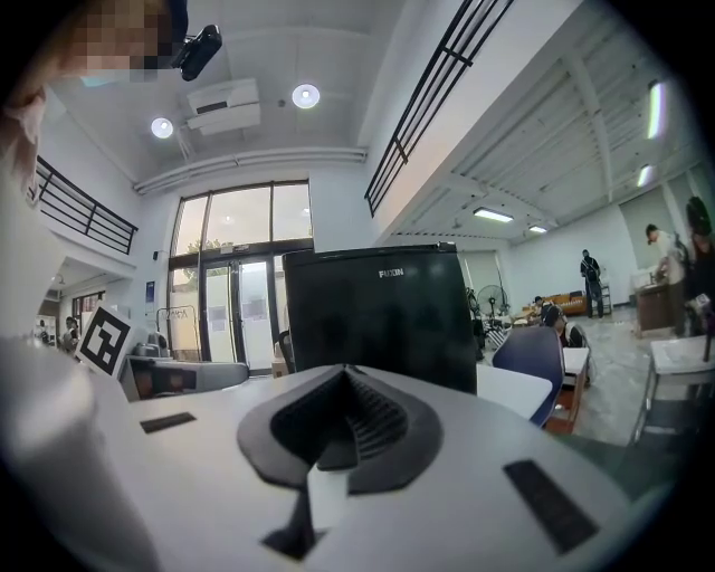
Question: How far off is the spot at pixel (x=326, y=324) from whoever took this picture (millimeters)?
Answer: 298

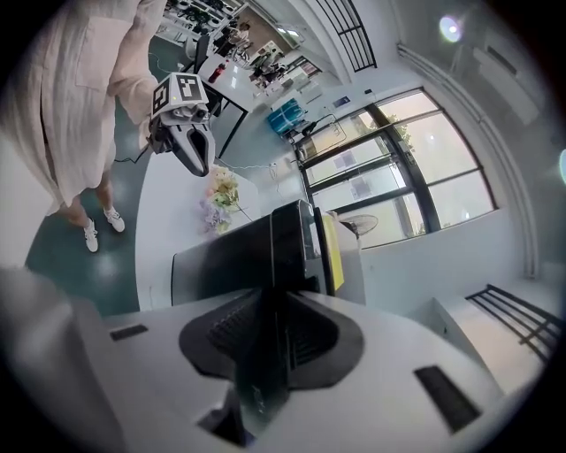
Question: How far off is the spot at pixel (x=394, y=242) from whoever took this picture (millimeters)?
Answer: 2089

